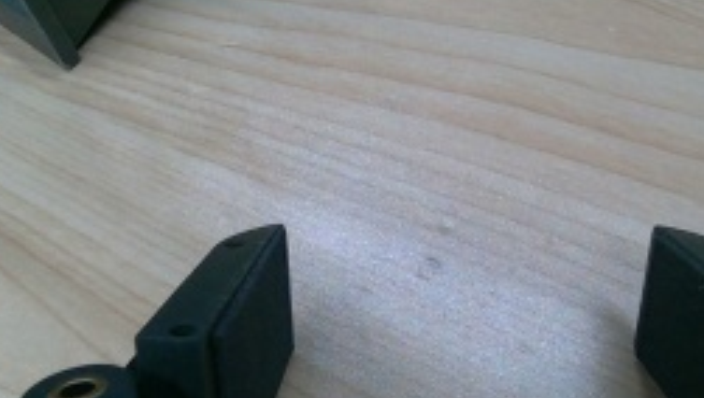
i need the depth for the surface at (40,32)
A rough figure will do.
Looks like 140 millimetres.
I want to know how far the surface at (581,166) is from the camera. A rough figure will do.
Its depth is about 122 millimetres.
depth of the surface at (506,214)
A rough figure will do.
The depth is 118 millimetres.
